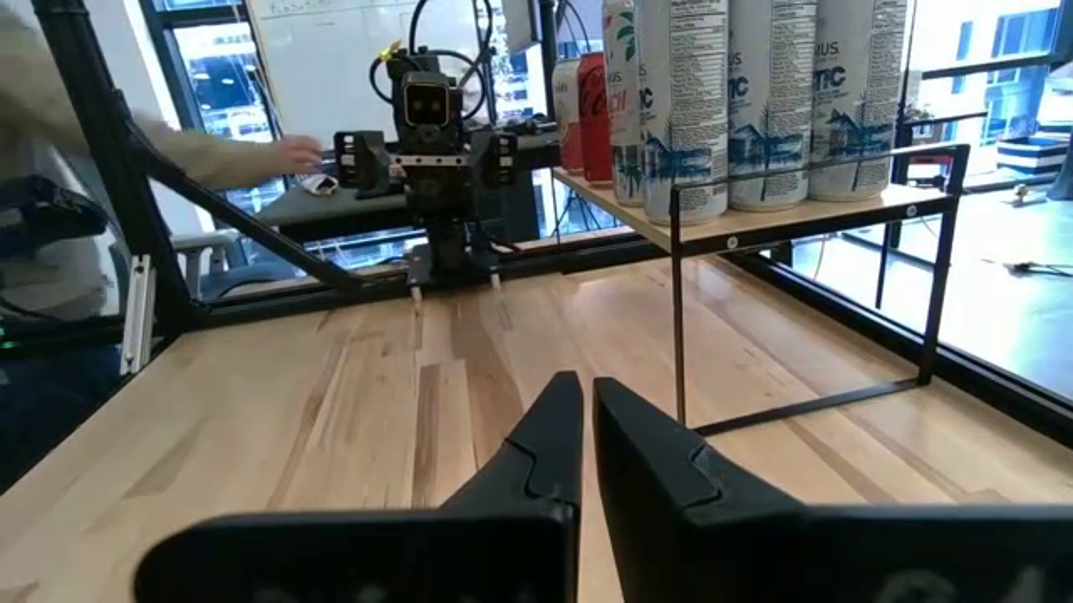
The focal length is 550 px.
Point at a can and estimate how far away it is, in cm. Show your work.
Position in the image: (773, 24)
Edges: (727, 104), (810, 106)
Size in pixels = √((810 - 727)² + (106 - 104)²) = 83 px
Real size ≈ 5.2 cm
Depth = focal length · real size / size in pixels = 550 · 5.2 / 83 = 34.5 cm
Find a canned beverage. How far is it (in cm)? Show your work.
Position in the image: (564, 76)
Edges: (565, 59), (570, 173)
Size in pixels = √((570 - 565)² + (173 - 59)²) = 114 px
Real size ≈ 12.0 cm
Depth = focal length · real size / size in pixels = 550 · 12.0 / 114 = 57.9 cm
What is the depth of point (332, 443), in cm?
43.2
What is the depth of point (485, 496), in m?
0.06
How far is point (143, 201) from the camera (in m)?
0.64
